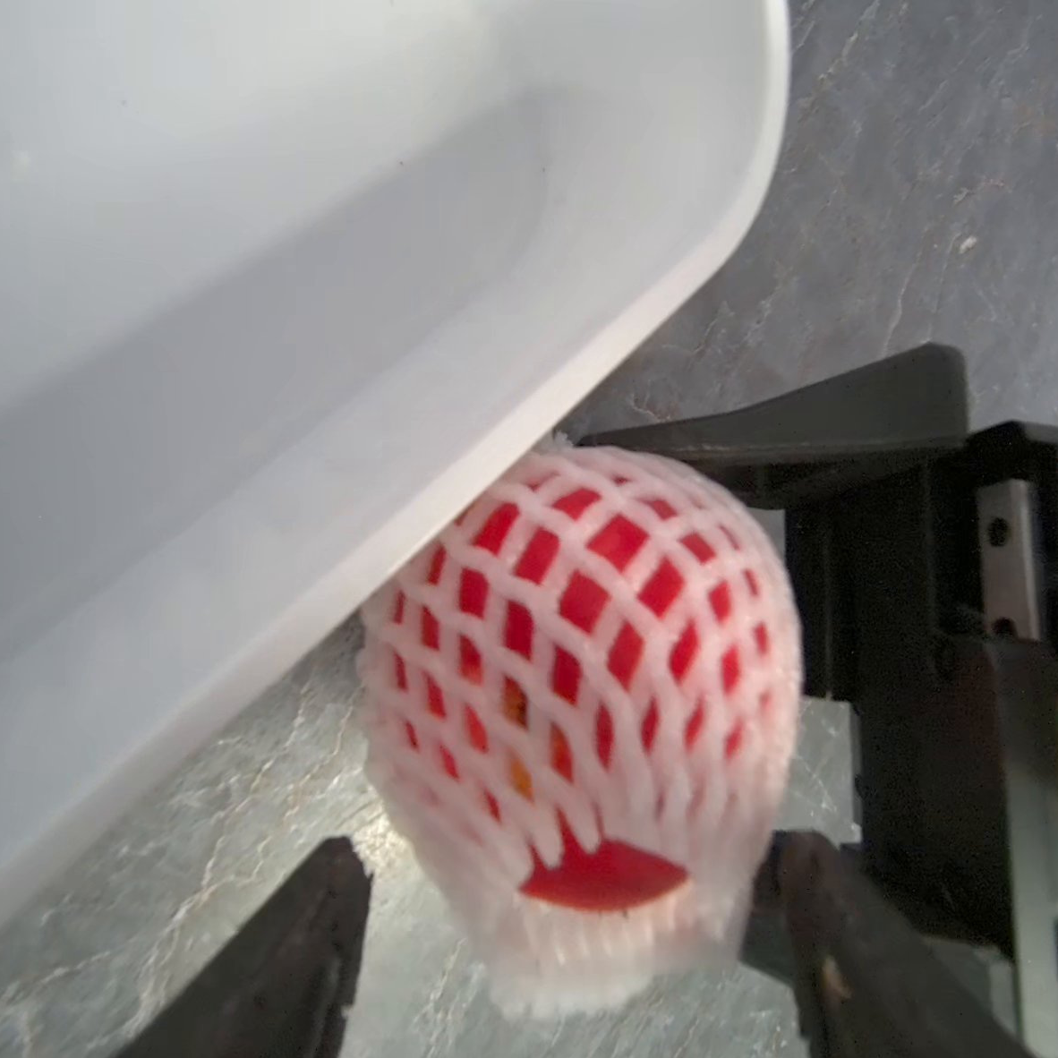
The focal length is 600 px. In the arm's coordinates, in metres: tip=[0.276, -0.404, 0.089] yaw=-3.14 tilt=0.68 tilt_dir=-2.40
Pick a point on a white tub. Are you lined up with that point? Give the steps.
White tub: at (157, 288)
Where the gripper would land if lowered vertically: (423, 732)
Error right in the image: about -0.055 m
Error up in the image: about 0.095 m
Image right, in the arm's axes = (cos(yaw), sin(yaw)) = (cos(-3.14), sin(-3.14)) = (-1.000, -0.002)
Image up, in the arm's axes = (-sin(yaw), cos(yaw)) = (0.002, -1.000)
Move = error right * image right + error up * image up = -0.055 * (-1.000, -0.002) + 0.095 * (0.002, -1.000) = (0.055, -0.095) m
Goal = tip + move = (0.276, -0.404) + (0.055, -0.095) = (0.331, -0.499) m
Distance to move = sqrt(0.055^2 + (-0.095)^2) = 0.110 m
Lined up (within 0.02 m)? 0.110 >= 0.02, so no
